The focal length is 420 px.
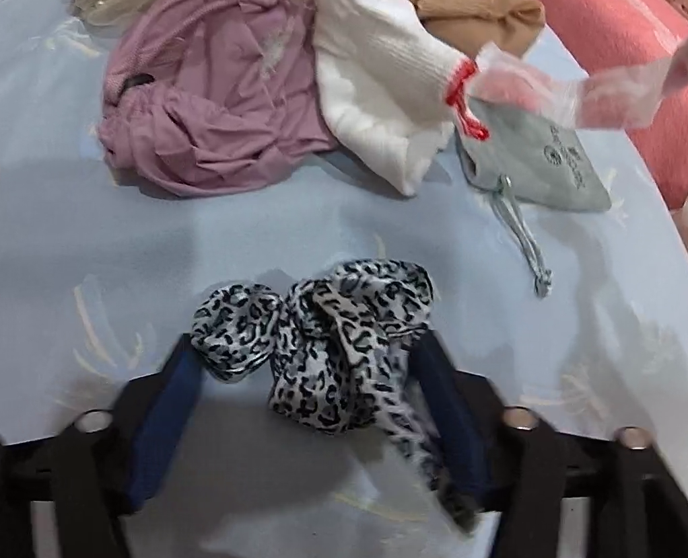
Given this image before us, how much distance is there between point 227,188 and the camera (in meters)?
0.135

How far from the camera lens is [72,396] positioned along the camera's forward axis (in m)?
0.102

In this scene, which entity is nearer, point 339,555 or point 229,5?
point 339,555

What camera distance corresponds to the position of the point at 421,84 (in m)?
0.118

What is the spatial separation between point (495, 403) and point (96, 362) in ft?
0.364

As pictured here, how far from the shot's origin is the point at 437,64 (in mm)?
110

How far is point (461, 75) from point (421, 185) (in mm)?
63

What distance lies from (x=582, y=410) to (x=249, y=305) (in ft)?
0.463

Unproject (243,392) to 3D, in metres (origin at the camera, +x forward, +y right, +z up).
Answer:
(0.117, -0.029, -0.034)

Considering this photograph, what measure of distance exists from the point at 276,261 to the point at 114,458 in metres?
0.085

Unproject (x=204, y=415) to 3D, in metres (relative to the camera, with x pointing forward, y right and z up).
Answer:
(0.112, -0.040, -0.041)

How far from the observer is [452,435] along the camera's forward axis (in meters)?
0.086

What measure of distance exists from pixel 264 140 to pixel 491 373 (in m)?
0.116

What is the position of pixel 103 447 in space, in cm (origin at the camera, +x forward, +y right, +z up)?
(6.7, -4.6, -3.5)

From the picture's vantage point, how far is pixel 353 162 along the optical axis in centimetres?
16.3

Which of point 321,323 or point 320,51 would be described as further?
point 320,51

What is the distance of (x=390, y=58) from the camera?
12.0 centimetres

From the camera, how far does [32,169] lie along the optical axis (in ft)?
0.403

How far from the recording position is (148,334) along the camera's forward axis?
0.117m

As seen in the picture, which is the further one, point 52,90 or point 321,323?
point 52,90

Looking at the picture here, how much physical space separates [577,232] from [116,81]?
0.729ft
